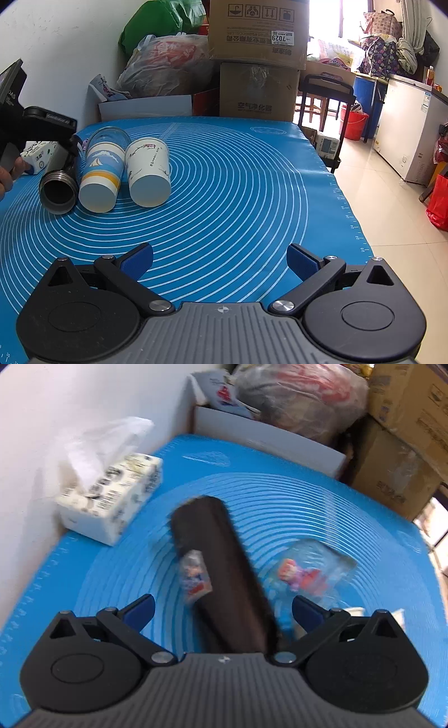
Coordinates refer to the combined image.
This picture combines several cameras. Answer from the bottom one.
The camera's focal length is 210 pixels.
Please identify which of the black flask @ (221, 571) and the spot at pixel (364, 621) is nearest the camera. the spot at pixel (364, 621)
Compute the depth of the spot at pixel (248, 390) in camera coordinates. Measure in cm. 38.2 cm
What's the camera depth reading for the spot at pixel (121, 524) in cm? 21.5 cm
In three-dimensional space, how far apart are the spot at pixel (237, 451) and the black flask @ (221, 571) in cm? 33.4 cm
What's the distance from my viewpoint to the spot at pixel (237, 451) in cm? 40.1 cm
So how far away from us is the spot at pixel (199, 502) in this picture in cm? 18.5 cm
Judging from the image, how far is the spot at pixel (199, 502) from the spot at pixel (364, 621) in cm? 15.9 cm
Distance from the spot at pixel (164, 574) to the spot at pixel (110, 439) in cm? 16.7 cm
